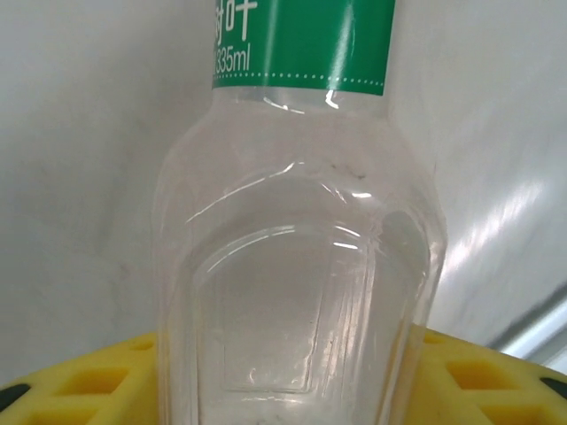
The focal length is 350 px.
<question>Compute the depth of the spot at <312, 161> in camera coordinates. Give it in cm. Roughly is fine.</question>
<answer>The spot at <312, 161> lies at roughly 18 centimeters from the camera.</answer>
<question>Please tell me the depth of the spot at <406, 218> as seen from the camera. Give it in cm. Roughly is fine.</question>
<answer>The distance from the camera to the spot at <406, 218> is 17 centimeters.</answer>
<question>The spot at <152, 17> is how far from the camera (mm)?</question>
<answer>In camera coordinates, the spot at <152, 17> has a depth of 184 millimeters.</answer>
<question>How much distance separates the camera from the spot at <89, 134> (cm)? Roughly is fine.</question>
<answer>Seen from the camera, the spot at <89, 134> lies at a depth of 19 centimeters.</answer>
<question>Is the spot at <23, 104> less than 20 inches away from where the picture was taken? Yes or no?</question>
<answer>Yes.</answer>
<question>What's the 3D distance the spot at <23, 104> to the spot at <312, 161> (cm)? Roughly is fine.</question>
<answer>The spot at <23, 104> and the spot at <312, 161> sit about 16 centimeters from each other.</answer>
